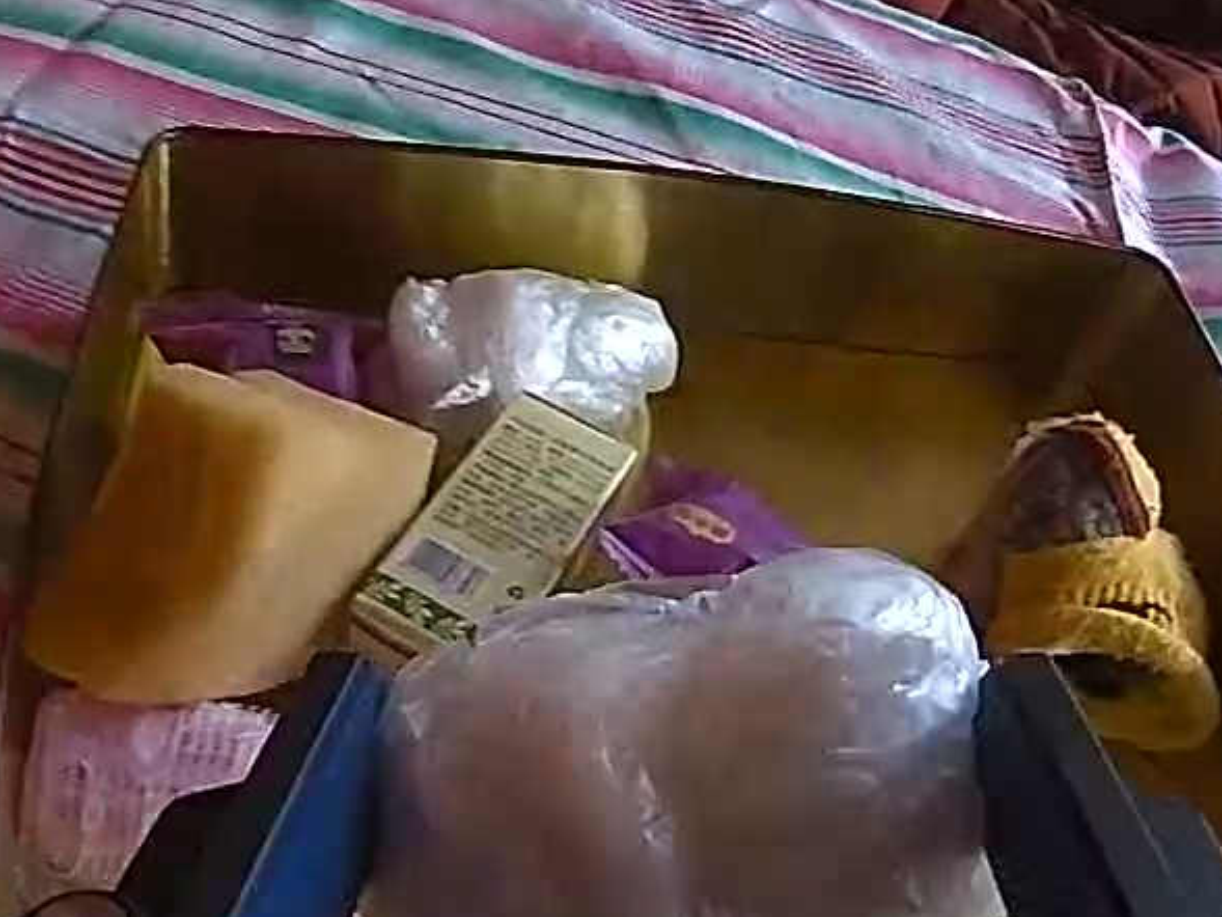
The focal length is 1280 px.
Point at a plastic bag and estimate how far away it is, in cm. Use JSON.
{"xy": [480, 343], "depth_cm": 28.0}
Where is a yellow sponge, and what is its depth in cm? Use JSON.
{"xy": [250, 503], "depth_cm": 19.1}
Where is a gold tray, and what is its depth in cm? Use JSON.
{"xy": [872, 353], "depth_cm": 36.0}
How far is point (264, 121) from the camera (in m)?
0.36
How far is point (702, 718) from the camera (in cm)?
11.1
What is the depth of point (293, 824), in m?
0.09
